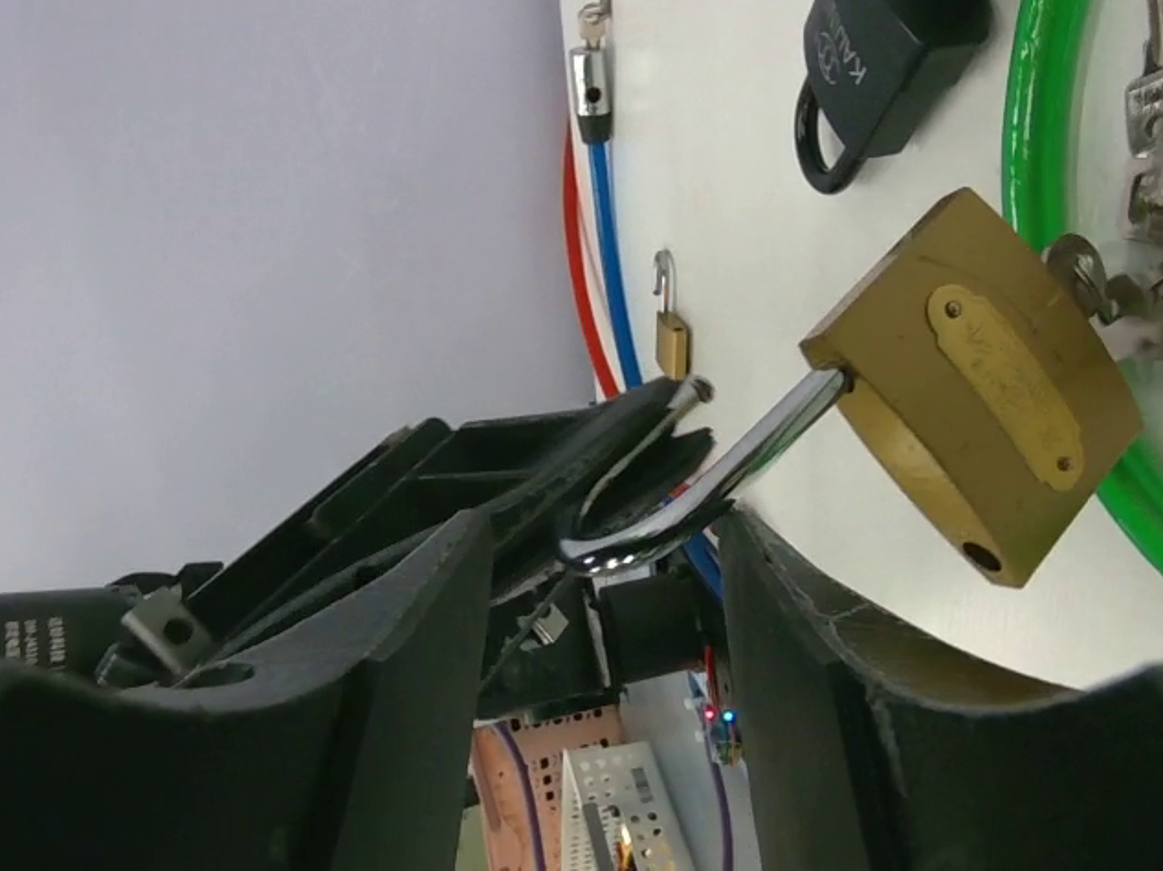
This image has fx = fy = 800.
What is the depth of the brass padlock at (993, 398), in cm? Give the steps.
Physical span ≈ 6.3 cm
Endpoints: (872, 270), (1087, 498)
Apparent span = √((1087 - 872)² + (498 - 270)²) = 313 px
Distance = focal length × physical span / apparent span = 800 × 6.3 / 313 = 16.1 cm
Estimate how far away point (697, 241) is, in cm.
43.0
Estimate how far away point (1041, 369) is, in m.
0.156
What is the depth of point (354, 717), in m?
0.070
